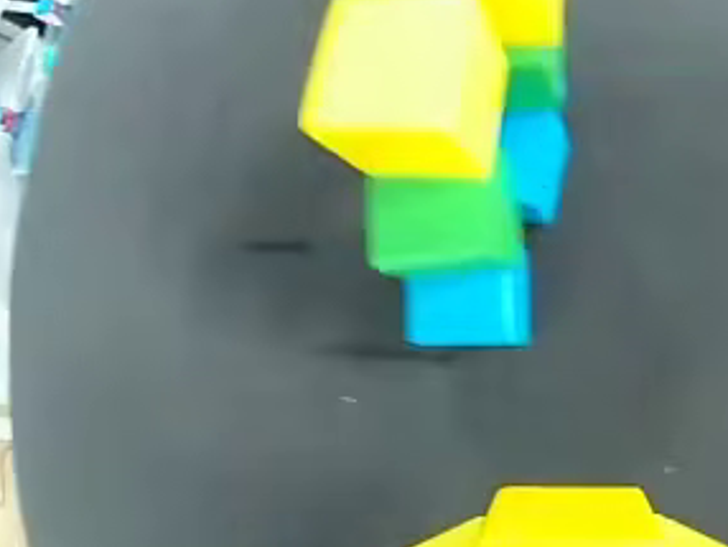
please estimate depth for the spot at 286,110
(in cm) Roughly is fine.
22

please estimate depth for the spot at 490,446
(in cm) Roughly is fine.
17

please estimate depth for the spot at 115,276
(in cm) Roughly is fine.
26

